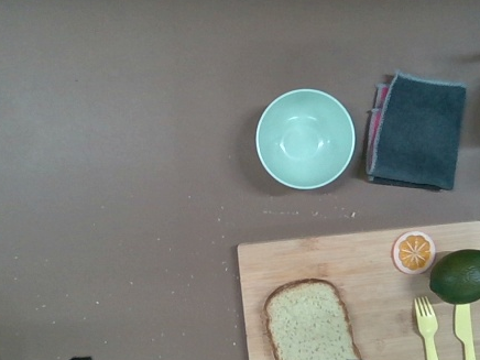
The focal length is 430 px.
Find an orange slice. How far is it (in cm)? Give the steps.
Position in the image: (414, 249)
Opposite edges: (392, 252), (435, 252)
Span in pixels = 435 - 392 = 43 px
Actual span ≈ 5.7 cm
Distance from the camera = focal length · actual span / span in pixels = 430 · 5.7 / 43 = 57.0 cm
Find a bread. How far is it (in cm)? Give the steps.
Position in the image: (308, 326)
Opposite edges: (271, 344), (349, 320)
Span in pixels = √((349 - 271)² + (344 - 320)²) = 82 px
Actual span ≈ 10.9 cm
Distance from the camera = focal length · actual span / span in pixels = 430 · 10.9 / 82 = 57.2 cm
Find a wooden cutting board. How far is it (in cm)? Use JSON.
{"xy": [377, 293], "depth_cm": 57.1}
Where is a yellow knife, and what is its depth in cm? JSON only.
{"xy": [462, 312], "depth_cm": 57.1}
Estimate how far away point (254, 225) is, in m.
0.577
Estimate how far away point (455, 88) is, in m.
0.548
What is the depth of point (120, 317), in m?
0.587
